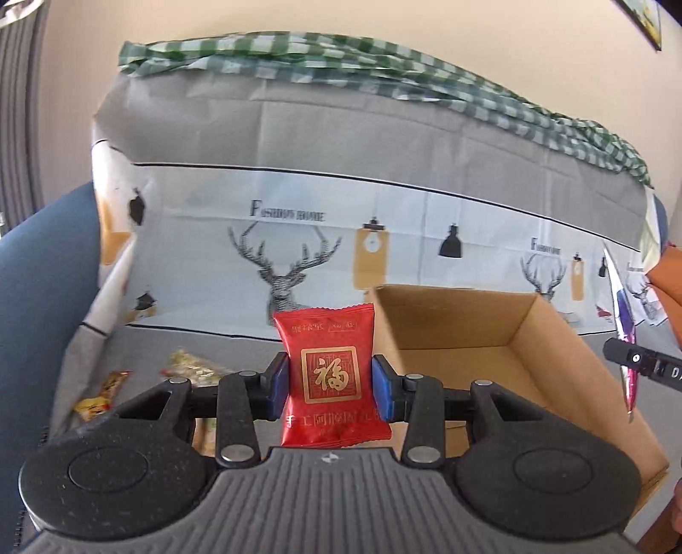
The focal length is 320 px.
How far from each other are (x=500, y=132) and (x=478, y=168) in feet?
0.369

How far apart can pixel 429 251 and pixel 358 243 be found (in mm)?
142

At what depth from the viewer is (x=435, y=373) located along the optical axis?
389 millimetres

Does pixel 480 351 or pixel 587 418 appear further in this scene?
pixel 480 351

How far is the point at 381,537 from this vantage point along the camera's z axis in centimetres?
3.9

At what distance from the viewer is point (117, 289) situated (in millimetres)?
314

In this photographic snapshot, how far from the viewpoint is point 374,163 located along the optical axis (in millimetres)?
532

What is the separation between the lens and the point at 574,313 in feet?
2.102

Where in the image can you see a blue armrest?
[43,277]

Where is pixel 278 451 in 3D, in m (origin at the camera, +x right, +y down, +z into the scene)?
(-0.012, 0.036, 0.062)

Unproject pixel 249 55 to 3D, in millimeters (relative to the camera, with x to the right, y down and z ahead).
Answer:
(-137, -380, 411)

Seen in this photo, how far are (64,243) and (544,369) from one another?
2.210 ft

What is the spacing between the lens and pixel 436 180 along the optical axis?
0.558 m

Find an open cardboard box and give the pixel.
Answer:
[465, 367]

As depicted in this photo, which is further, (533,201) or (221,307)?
(533,201)

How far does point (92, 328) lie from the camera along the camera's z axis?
0.269m

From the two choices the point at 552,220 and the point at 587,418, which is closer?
the point at 587,418

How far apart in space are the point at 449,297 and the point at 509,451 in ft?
1.121

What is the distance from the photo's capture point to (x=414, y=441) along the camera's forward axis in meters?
0.065

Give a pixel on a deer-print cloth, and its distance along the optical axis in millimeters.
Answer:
[384, 222], 559 millimeters

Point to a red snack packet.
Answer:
(333,337)

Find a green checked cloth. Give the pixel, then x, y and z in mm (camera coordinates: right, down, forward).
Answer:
(341,64), at (15, -375, 446)
